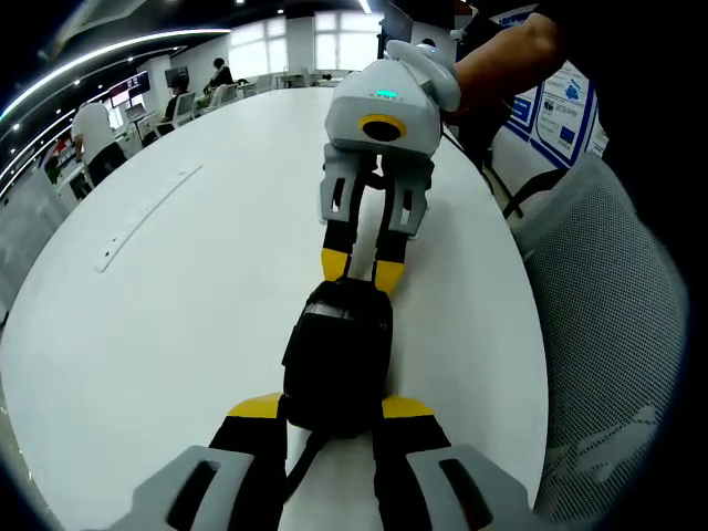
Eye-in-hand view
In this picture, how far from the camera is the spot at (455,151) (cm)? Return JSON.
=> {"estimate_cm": 42.6}
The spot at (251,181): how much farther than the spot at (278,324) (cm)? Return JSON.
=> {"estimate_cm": 14.4}
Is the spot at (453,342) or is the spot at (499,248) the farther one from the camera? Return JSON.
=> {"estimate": "spot at (499,248)"}
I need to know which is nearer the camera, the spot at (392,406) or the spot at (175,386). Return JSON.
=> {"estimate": "spot at (392,406)"}
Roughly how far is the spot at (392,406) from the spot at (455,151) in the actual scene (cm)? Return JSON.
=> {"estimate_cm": 53.7}
